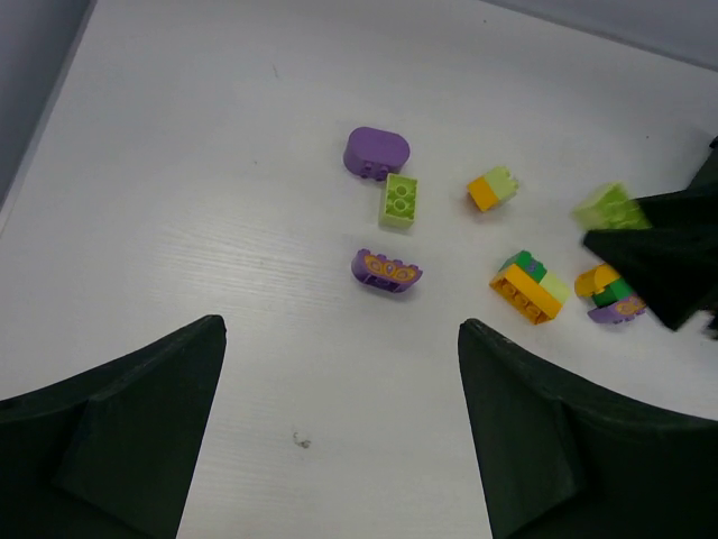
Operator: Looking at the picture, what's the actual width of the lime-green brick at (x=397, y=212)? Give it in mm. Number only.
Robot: 33
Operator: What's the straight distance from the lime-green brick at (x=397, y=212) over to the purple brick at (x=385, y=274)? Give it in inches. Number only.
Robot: 2.8
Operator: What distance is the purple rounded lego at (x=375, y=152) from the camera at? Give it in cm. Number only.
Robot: 42.5
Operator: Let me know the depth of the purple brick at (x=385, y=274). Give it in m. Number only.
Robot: 0.391
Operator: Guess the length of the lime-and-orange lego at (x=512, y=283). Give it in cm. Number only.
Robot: 6.5
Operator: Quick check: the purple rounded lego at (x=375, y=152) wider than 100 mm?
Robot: No.
